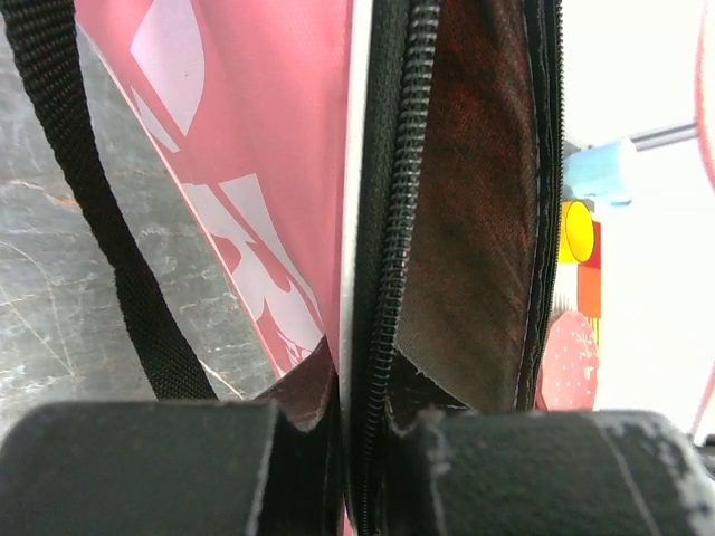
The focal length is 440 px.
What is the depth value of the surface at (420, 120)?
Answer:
Around 6.4cm
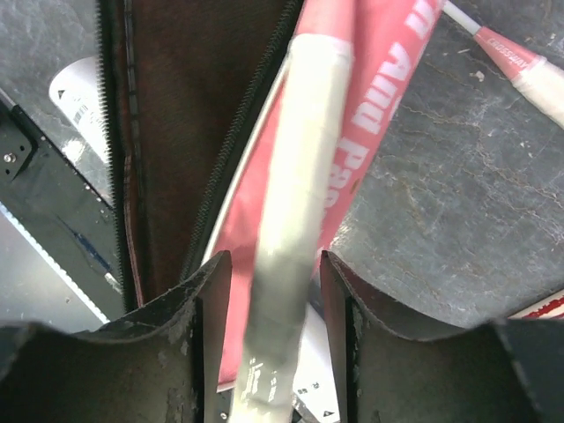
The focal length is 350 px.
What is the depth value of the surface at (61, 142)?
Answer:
Around 38.6cm
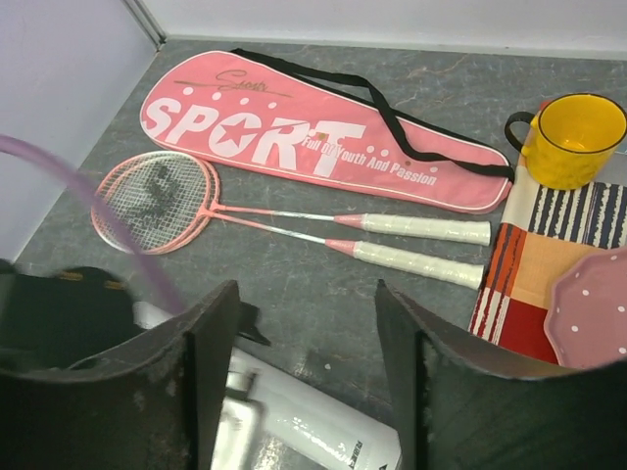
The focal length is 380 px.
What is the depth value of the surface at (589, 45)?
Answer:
Around 57.7cm
